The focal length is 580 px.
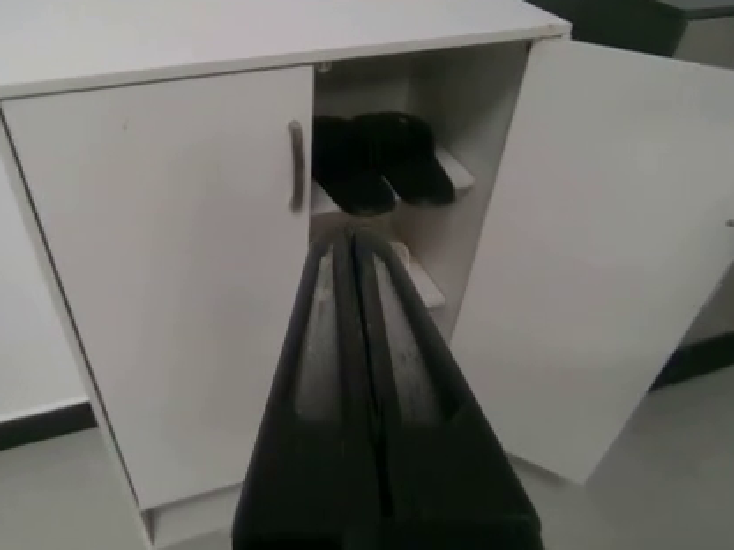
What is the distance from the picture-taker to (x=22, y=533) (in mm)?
831

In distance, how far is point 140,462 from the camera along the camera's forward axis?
66.9cm

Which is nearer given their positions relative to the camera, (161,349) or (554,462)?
(161,349)

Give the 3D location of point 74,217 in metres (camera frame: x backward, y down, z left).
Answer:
(-0.437, -0.046, 0.233)

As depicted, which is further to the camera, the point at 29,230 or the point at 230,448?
the point at 230,448

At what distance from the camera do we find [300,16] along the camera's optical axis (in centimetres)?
49.4

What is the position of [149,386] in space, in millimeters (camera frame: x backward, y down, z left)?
(-594, 119, 233)

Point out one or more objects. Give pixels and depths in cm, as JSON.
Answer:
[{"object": "cabinet", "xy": [253, 25], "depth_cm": 46.7}, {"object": "black slippers", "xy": [380, 157], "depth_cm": 69.9}]

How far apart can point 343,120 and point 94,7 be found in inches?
13.04

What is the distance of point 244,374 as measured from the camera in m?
0.65

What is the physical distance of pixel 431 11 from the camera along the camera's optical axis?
0.52 meters

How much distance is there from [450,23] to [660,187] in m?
0.25

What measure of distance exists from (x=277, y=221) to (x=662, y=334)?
1.427 ft

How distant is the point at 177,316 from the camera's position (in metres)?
0.55

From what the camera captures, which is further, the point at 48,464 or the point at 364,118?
the point at 48,464

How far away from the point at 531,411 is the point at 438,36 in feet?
1.74

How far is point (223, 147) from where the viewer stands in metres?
0.46

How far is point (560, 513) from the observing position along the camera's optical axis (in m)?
0.99
